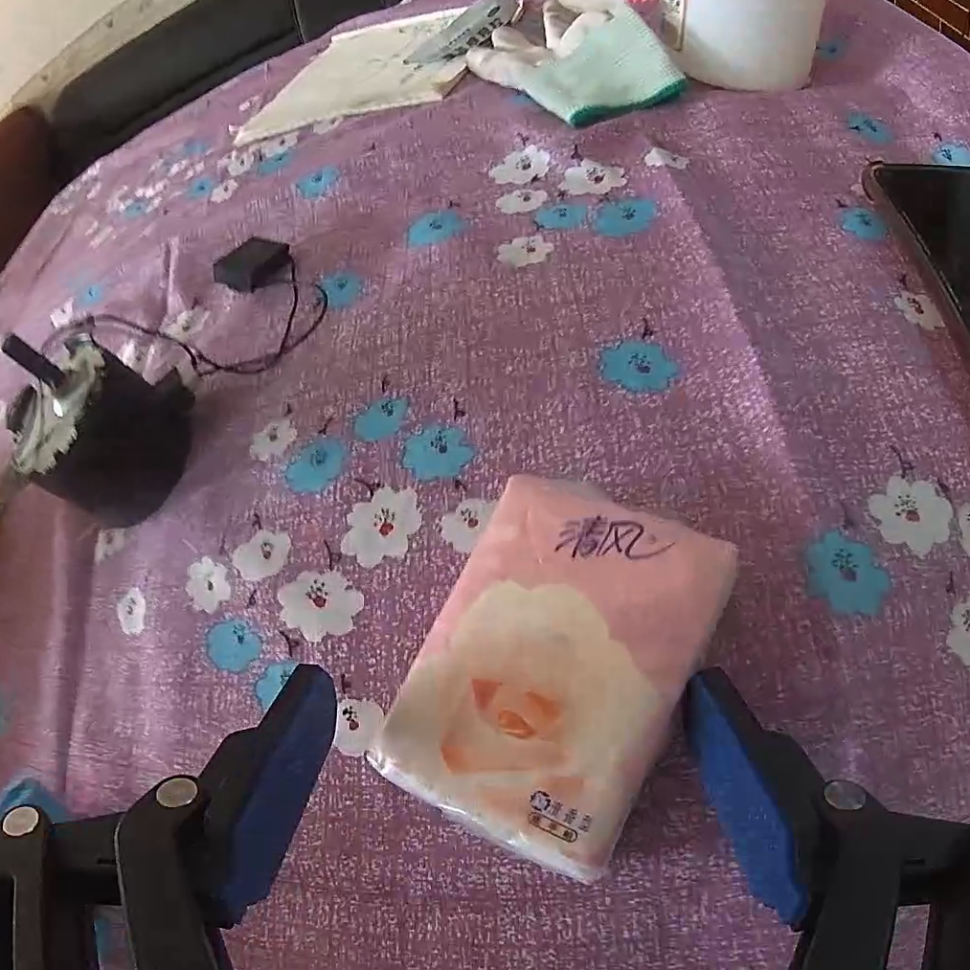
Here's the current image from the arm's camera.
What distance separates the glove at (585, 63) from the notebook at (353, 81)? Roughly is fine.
21 cm
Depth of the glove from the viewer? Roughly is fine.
22 cm
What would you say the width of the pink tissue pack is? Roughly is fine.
5 cm
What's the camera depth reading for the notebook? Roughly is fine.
33 cm
